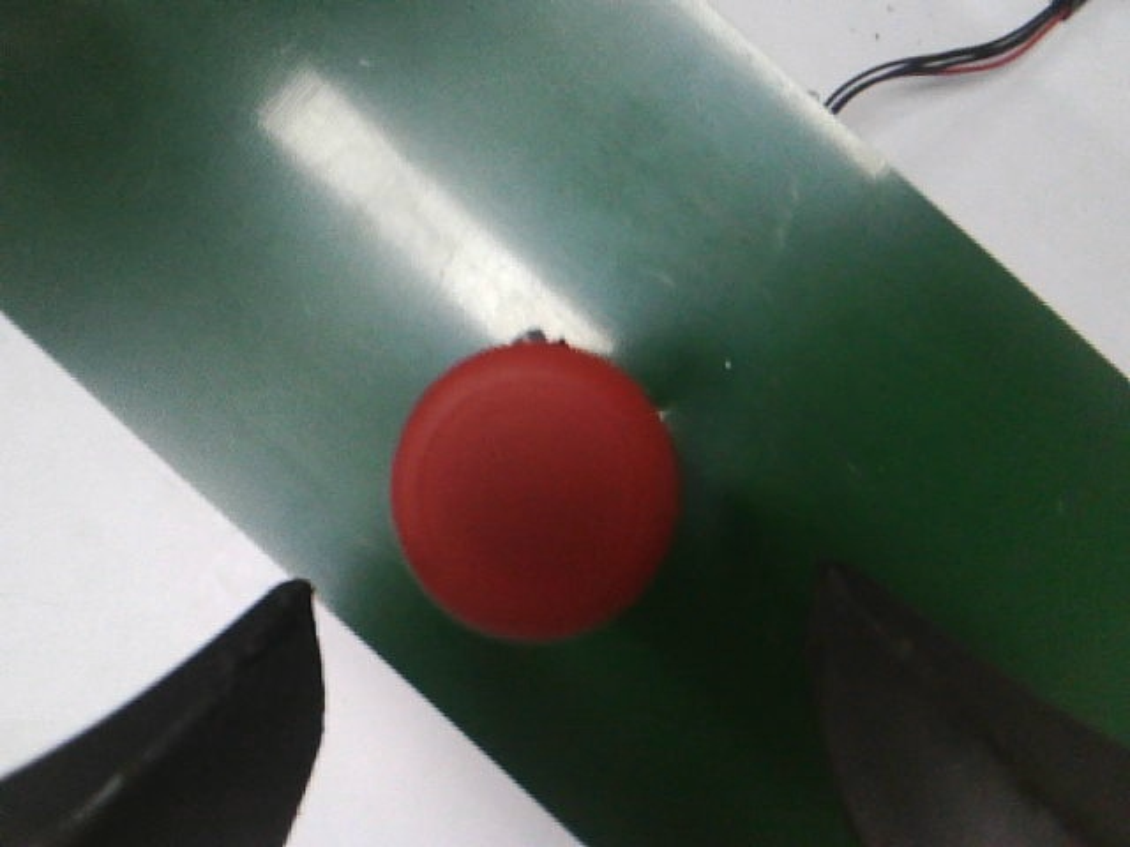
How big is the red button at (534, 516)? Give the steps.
Real size ≈ 4.3 cm
Edge pixels: (534, 343), (534, 639)
Size in pixels = 639 - 343 = 296 px
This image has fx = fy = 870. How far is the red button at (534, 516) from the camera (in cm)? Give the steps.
Distance from the camera = focal length * real size / size in pixels = 870 * 4.3 / 296 = 12.6 cm
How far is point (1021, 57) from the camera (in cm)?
25.0
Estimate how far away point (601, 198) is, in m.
0.187
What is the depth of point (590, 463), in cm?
12.3
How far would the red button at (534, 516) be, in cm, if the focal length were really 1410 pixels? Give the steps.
Distance from the camera = focal length * real size / size in pixels = 1410 * 4.3 / 296 = 20.5 cm
